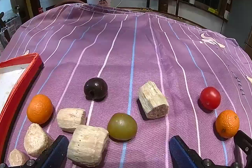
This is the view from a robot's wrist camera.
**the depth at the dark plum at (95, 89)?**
Somewhere near 5.1 in.

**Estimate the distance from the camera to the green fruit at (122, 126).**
Approximately 4.0 in.

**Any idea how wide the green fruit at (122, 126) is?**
The green fruit at (122, 126): about 1.1 in.

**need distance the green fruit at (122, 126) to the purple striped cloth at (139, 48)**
Roughly 6.6 in in a straight line.

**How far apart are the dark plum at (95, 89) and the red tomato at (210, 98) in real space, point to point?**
Best guess: 5.5 in.

